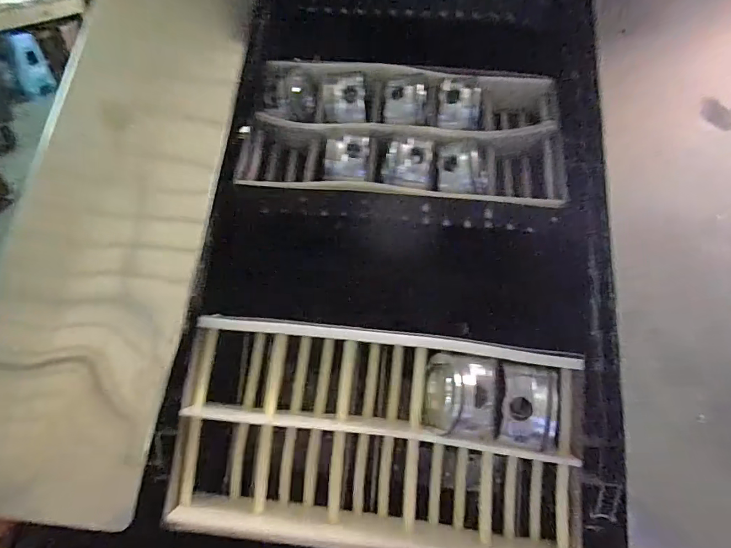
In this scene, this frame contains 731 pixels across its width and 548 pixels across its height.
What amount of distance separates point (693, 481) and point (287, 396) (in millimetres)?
410

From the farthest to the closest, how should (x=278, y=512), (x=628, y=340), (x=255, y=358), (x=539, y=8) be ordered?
(x=539, y=8) → (x=255, y=358) → (x=278, y=512) → (x=628, y=340)

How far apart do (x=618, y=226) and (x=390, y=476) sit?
0.371m

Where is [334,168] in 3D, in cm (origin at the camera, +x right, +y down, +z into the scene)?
(-4.0, -13.5, 55.8)

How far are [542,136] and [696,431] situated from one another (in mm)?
400

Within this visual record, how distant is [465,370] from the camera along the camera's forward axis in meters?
0.454

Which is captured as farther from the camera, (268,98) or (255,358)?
(268,98)

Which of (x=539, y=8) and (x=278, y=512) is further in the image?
(x=539, y=8)

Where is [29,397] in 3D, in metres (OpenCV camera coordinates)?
(-0.341, 0.126, 0.443)

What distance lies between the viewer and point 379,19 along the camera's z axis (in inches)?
30.21

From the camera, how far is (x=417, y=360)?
1.643 feet

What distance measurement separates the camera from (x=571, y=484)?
46.1 cm

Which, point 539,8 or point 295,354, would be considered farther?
point 539,8

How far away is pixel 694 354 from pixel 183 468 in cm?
53.5

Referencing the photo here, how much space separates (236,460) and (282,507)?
76mm

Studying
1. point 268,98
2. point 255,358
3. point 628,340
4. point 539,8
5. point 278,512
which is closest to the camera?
point 628,340

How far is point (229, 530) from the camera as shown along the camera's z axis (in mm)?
447

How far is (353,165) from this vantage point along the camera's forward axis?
0.559 meters

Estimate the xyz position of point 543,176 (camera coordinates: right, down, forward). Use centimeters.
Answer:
(24.5, -13.5, 60.4)

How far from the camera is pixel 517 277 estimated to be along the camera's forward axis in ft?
1.990

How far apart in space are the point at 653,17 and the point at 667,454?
68.3 cm

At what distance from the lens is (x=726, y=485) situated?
388mm

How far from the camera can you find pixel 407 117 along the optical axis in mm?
598
